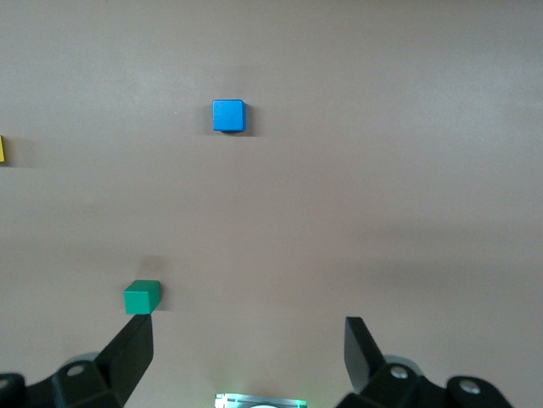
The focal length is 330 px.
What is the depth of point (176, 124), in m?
0.59
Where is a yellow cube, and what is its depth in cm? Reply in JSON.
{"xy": [0, 150], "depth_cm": 60.9}
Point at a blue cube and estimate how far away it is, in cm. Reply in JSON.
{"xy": [227, 116], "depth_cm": 53.5}
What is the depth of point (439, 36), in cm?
54.5
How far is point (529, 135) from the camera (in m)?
0.57
